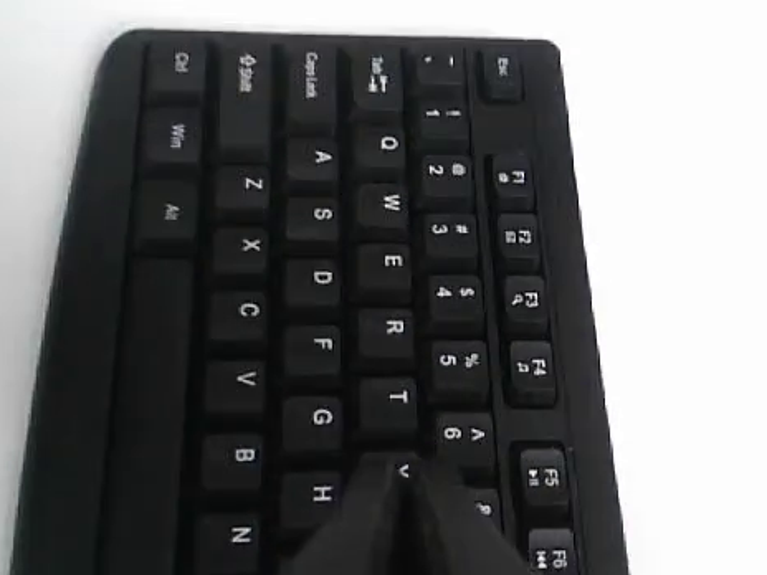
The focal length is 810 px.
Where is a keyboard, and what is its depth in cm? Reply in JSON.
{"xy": [323, 261], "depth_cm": 21.6}
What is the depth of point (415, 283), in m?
0.220
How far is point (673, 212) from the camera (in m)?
0.261
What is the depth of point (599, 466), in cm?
20.5
